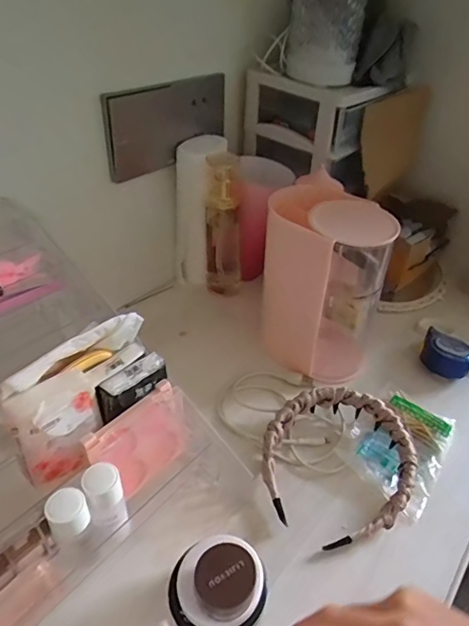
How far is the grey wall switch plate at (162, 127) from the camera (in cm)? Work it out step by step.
Opposite edges: (105, 140), (224, 117)
True size ≈ 13.5 cm
Size in the image = √((224 - 105)² + (140 - 117)²) = 121 px
Focal length ≈ 480 px
Distance from the camera = focal length × true size / size in the image = 480 × 13.5 / 121 = 53.6 cm
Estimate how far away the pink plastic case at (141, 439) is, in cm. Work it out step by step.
Opposite edges: (91, 465), (178, 391)
True size ≈ 8.7 cm
Size in the image = √((178 - 91)² + (465 - 391)²) = 114 px
Distance from the camera = focal length × true size / size in the image = 480 × 8.7 / 114 = 36.6 cm
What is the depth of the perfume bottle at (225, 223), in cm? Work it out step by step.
Opposite edges: (222, 152), (223, 294)
True size ≈ 17.6 cm
Size in the image = √((223 - 222)² + (294 - 152)²) = 142 px
Distance from the camera = focal length × true size / size in the image = 480 × 17.6 / 142 = 59.5 cm
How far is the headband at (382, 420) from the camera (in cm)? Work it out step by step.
Opposite edges: (334, 386), (334, 549)
True size ≈ 14.7 cm
Size in the image = 549 - 386 = 163 px
Distance from the camera = focal length × true size / size in the image = 480 × 14.7 / 163 = 43.3 cm
